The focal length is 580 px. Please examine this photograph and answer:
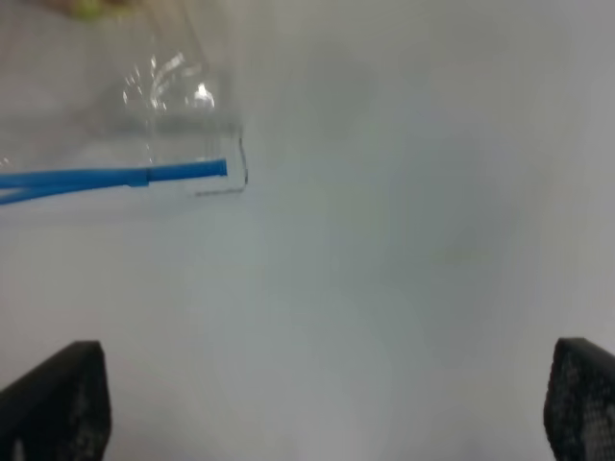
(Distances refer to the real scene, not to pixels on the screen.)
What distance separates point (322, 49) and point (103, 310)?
0.218 meters

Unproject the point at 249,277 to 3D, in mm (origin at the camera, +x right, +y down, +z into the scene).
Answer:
(-34, 26, 355)

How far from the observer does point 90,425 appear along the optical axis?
0.364 feet

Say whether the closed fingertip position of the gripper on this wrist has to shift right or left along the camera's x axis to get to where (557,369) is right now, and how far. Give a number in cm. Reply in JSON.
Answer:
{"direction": "right", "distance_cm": 4.5}

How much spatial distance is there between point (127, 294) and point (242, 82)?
15.5 centimetres

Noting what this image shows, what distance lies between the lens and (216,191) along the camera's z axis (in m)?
0.365

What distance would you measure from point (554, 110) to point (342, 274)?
149mm

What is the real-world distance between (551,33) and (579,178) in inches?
3.31

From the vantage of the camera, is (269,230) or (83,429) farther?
(269,230)

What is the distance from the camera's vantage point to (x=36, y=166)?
398 millimetres

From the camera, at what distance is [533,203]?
1.051 ft

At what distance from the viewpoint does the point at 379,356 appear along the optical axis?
334 millimetres

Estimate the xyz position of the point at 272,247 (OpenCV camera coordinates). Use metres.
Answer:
(-0.020, 0.008, 0.352)

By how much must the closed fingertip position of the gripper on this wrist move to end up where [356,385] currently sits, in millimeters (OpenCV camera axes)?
(25, 57, 218)

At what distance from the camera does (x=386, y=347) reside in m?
0.333

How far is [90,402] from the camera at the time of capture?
4.37 inches

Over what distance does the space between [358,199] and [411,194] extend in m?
0.031

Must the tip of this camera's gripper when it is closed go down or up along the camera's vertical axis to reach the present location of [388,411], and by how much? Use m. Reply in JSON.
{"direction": "down", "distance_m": 0.071}

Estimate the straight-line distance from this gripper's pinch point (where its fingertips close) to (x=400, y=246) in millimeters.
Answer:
222

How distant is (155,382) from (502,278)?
22.1 centimetres

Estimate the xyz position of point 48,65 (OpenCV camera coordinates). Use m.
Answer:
(-0.176, -0.115, 0.400)

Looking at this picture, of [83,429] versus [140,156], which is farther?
[140,156]

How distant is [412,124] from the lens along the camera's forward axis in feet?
1.114

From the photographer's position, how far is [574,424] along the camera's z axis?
0.355 ft
